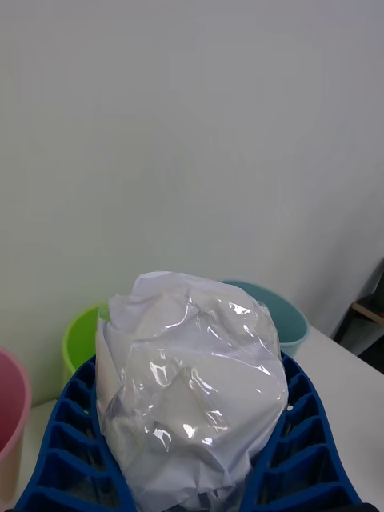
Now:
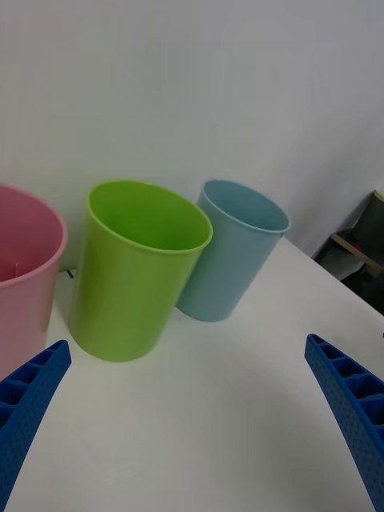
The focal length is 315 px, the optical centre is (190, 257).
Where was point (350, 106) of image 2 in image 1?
[350, 182]
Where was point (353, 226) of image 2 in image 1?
[373, 291]
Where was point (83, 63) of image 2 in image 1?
[62, 185]
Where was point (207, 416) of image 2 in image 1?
out of view
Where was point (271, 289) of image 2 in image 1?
hidden
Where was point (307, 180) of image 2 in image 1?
[318, 256]
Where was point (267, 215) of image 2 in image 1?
[281, 313]
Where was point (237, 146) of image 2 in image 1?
[239, 237]
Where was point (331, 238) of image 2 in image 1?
[352, 307]
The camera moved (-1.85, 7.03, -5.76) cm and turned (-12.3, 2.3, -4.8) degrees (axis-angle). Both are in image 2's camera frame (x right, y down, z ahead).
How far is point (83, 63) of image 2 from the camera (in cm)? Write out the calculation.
In image 1: (62, 185)
Lens distortion: small
With the camera's turn undone = (62, 185) rotated by (12.3, -2.3, 4.8) degrees = (46, 94)
Disparity in x = 46 - 83 = -37 px
Pixels from centre = 46 - 190 = -144 px
Depth = (focal length * move right - pixels from centre * move ahead) / disparity = (315 * (-1.85) - (-144) * (-5.76)) / (-37) = (-582.75 - 829.44) / (-37) = -1412.19 / (-37) = 38.2 cm
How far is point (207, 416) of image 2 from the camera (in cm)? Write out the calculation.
In image 1: out of view, so can't triangulate
Estimated depth ~ 44.7 cm
